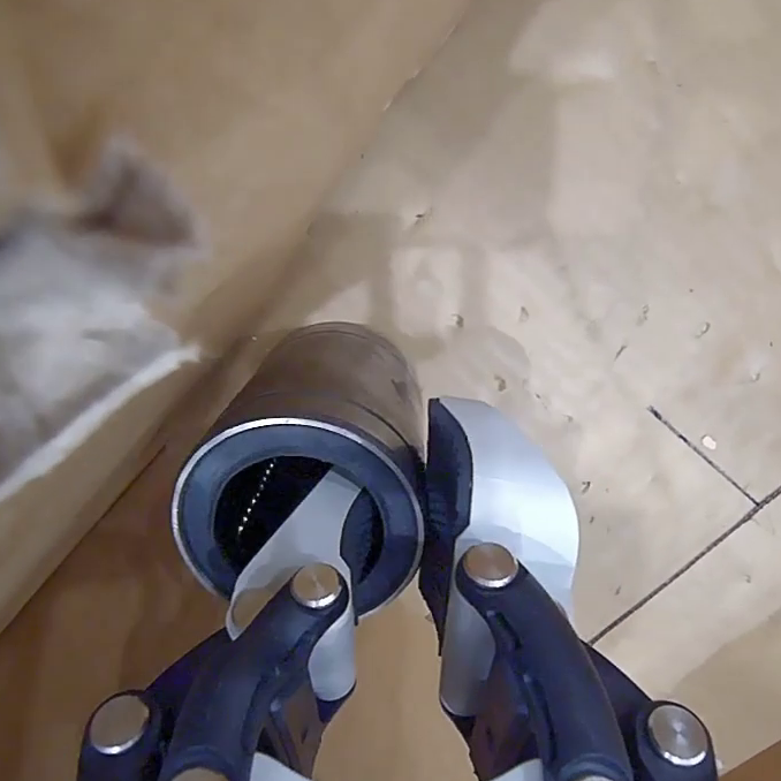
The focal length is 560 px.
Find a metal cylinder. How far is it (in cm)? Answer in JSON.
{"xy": [335, 395], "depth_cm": 11.5}
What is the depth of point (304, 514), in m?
0.10
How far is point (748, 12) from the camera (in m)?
0.12
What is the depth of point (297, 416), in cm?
10.4
